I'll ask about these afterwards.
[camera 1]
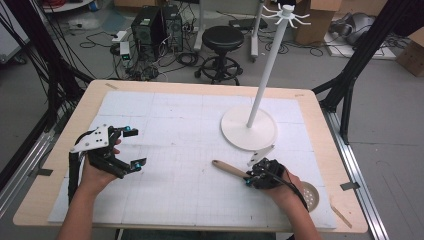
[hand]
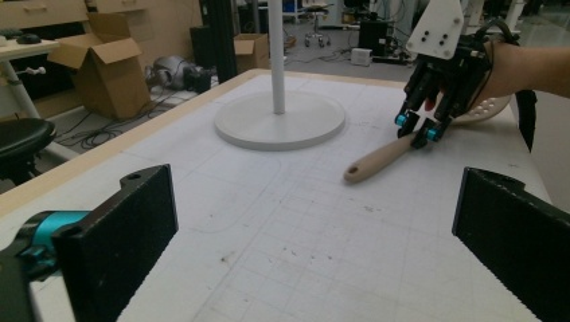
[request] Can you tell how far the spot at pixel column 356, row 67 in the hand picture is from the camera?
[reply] about 2995 mm
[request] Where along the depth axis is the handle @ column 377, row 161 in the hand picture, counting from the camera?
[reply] about 341 mm
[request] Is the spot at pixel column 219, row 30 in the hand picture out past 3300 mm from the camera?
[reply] nope
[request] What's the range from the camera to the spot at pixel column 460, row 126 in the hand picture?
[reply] about 447 mm
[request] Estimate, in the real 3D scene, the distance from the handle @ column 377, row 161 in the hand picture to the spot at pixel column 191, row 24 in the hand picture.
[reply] about 3202 mm
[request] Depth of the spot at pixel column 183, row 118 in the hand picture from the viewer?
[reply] about 507 mm
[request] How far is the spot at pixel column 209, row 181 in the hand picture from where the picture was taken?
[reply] about 343 mm
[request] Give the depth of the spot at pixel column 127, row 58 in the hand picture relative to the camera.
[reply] about 1930 mm
